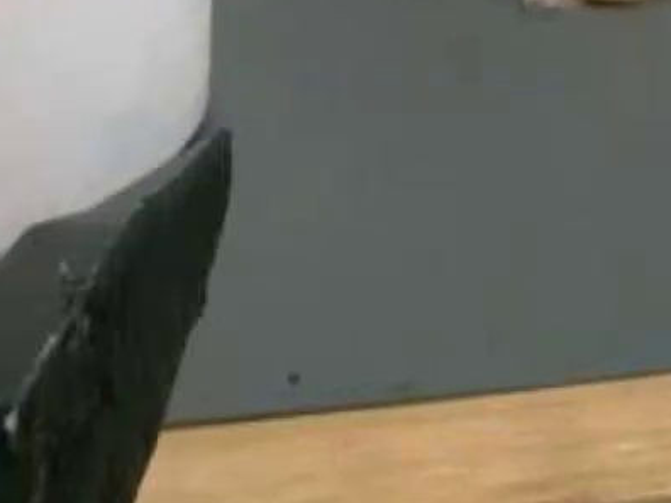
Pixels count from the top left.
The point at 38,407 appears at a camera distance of 8.8 cm.
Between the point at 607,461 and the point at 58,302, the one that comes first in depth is the point at 58,302.
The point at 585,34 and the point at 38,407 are 33.6 cm apart.
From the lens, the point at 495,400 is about 20.0 cm away.
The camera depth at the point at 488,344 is 21.4 cm.
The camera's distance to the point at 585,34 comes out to 37.7 cm.
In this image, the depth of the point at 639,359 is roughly 20.3 cm.
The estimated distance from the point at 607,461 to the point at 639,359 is 3.1 cm.
